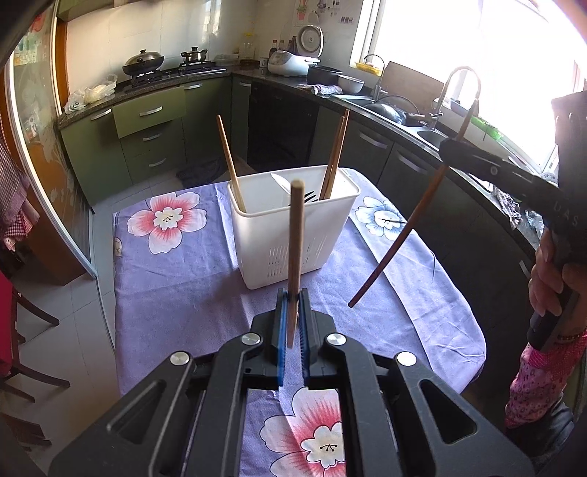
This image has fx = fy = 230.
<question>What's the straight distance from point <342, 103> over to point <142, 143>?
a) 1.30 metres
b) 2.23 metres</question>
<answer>a)</answer>
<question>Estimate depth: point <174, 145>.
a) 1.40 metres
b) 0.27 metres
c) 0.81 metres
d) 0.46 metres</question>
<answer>a)</answer>
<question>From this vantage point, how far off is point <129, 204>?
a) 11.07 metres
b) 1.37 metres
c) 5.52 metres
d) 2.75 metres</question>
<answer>b)</answer>
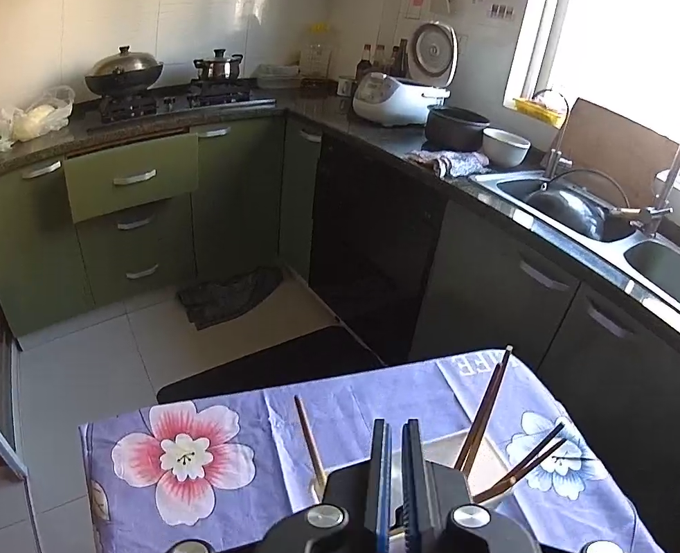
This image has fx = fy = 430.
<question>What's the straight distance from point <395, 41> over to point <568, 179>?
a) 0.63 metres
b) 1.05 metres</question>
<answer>b)</answer>
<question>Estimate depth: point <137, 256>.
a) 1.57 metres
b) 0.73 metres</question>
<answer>a)</answer>
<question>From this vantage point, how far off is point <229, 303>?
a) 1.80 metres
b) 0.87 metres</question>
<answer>a)</answer>
